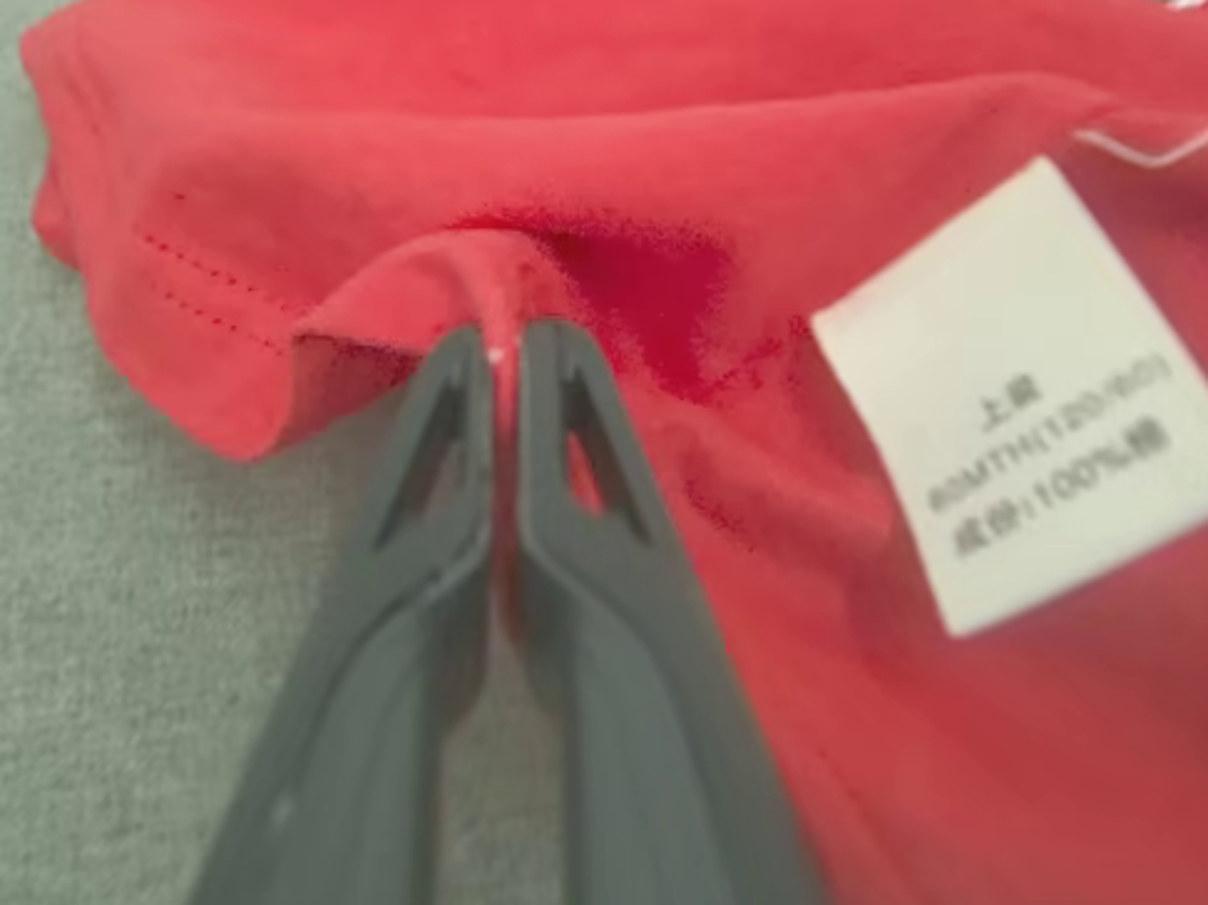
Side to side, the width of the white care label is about 2.6 centimeters.
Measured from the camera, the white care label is 10.1 centimeters away.
